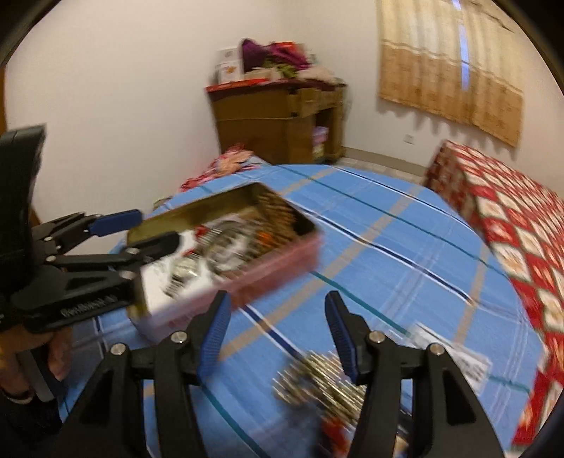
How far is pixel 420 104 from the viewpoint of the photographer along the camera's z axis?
4.222 feet

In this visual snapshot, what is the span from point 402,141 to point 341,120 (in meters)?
0.633

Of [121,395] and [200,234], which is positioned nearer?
[121,395]

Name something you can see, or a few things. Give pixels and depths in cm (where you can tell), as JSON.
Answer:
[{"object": "small white card", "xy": [455, 356]}, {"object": "table", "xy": [388, 247], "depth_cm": 23.8}]

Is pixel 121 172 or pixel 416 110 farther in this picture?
pixel 416 110

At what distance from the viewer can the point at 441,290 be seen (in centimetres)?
17.7

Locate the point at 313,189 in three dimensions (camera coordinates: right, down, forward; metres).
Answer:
(0.065, -0.086, 0.353)

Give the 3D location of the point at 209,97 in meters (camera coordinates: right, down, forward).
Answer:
(-0.434, -0.951, 1.157)

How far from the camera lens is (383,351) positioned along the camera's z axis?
62mm

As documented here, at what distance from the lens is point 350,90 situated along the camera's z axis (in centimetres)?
162.3

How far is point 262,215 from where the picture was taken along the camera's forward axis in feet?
1.010

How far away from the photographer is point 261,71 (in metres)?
1.045

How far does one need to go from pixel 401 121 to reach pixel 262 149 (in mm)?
1424

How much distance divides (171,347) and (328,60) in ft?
7.724

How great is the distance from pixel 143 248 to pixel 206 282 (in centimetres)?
10.3

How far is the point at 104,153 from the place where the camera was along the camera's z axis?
0.751 metres

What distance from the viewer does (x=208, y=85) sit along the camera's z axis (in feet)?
3.621

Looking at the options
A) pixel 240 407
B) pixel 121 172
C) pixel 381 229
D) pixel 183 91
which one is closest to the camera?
pixel 240 407
